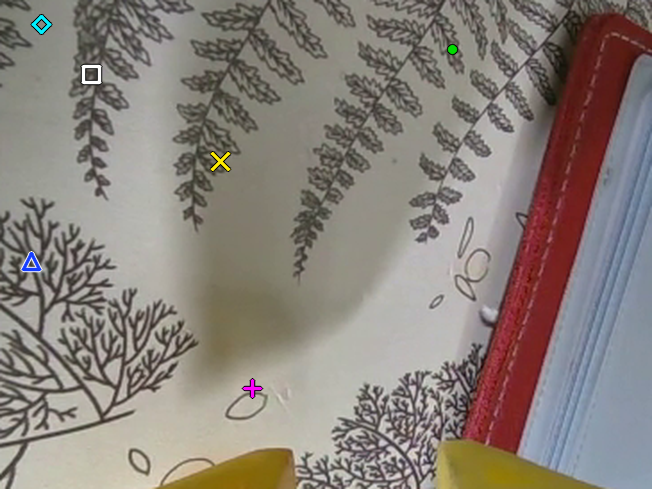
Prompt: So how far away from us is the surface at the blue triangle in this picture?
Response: 0.081 metres.

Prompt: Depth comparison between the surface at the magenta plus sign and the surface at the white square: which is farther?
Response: The surface at the magenta plus sign.

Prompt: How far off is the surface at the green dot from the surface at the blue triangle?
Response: 0.065 metres.

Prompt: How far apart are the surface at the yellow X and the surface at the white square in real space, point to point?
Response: 0.019 metres.

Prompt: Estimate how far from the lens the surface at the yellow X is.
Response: 0.089 metres.

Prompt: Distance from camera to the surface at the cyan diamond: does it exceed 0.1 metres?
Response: No.

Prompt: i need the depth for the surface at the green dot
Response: 0.103 metres.

